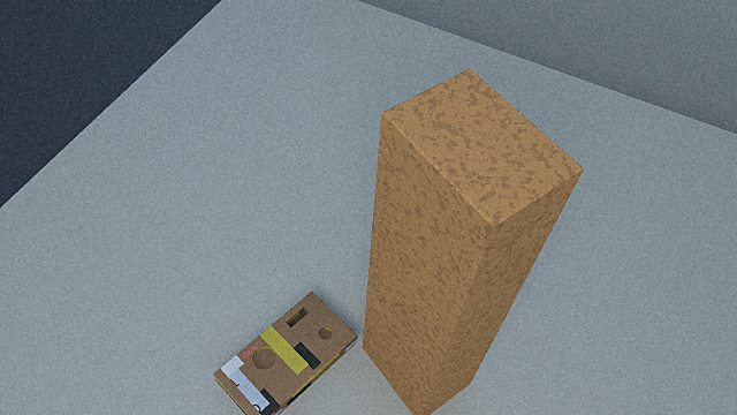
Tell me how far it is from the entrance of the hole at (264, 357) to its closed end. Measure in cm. 0.4
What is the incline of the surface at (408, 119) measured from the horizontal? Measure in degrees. 0
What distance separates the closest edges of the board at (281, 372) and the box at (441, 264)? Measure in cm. 0.5
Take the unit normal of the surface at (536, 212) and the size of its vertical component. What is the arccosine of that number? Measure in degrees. 90
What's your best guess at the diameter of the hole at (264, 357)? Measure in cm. 1.6
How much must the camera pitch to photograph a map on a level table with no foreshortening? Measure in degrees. 35
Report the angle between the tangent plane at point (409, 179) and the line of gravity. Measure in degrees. 0
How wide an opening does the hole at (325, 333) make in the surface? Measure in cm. 0.9
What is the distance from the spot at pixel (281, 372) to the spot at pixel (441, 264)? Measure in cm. 18.6
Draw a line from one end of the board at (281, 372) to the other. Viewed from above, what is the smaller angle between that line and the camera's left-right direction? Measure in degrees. 45
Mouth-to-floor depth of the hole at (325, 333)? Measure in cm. 0.4
